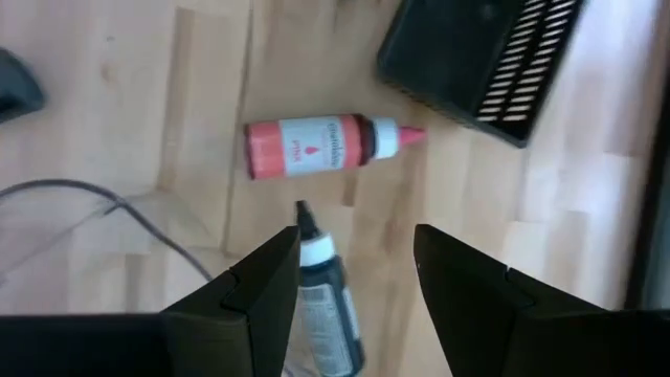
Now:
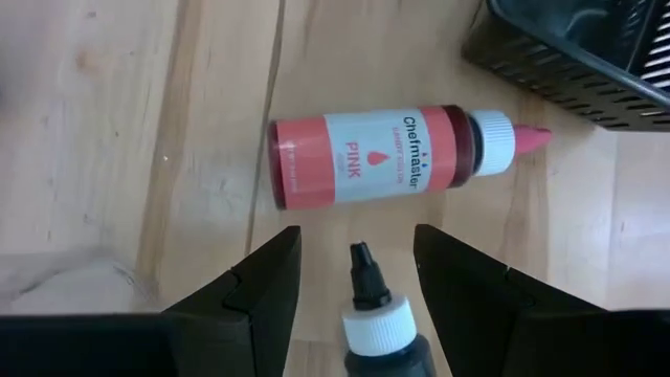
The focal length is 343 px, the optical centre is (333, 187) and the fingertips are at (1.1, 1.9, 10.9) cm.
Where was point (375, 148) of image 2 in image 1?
[310, 144]
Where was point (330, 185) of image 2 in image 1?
[282, 166]
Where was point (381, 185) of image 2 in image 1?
[314, 166]
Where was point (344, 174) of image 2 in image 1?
[291, 160]
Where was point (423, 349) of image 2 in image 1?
[337, 262]
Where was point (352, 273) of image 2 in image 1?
[296, 217]
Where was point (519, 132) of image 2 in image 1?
[403, 132]
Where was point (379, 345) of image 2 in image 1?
[311, 259]
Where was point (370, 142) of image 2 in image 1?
[307, 140]
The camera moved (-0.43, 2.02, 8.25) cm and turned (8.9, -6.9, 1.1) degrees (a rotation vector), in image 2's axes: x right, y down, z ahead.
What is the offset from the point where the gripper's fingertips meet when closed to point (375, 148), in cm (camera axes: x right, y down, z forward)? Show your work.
Same point in image 1: (310, 144)
Lens distortion: small
Corrected for the turn = (310, 144) rotated by (-8.9, 6.9, -1.1) degrees = (351, 198)
Disparity in y = 198 - 148 = 50 px
Pixels from centre = 198 - 187 = 11 px
Depth = (focal length × move down - pixels from centre × move ahead) / disparity = (343 × 2.02 - 11 × 8.25) / 50 = (692.86 - 90.75) / 50 = 602.11 / 50 = 12.0 cm
Right of the camera = (x - centre x) × depth / focal length = (375 - 333) × 12.0 / 343 = 1.5 cm
Down from the camera = (y - centre y) × depth / focal length = (148 - 187) × 12.0 / 343 = -1.4 cm
From the fingertips = (right, down, depth) - fingertips = (1.5, -1.4, 12.0) - (1.1, 1.9, 10.9) = (0.4, -3.3, 1.1) cm
Between the fingers? no
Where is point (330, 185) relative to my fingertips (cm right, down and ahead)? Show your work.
Same point in image 1: (282, 166)
Lens distortion: small
Corrected for the turn = (282, 166) rotated by (-8.9, 6.9, -1.1) degrees = (324, 220)
Disparity in y = 220 - 185 = 35 px
Pixels from centre = 220 - 187 = 33 px
Depth = (focal length × move down - pixels from centre × move ahead) / disparity = (343 × 2.02 - 33 × 8.25) / 35 = (692.86 - 272.25) / 35 = 420.61 / 35 = 12.0 cm
Right of the camera = (x - centre x) × depth / focal length = (330 - 333) × 12.0 / 343 = -0.1 cm
Down from the camera = (y - centre y) × depth / focal length = (185 - 187) × 12.0 / 343 = -0.1 cm
From the fingertips = (right, down, depth) - fingertips = (-0.1, -0.1, 12.0) - (1.1, 1.9, 10.9) = (-1.2, -2.0, 1.1) cm
Between the fingers? no
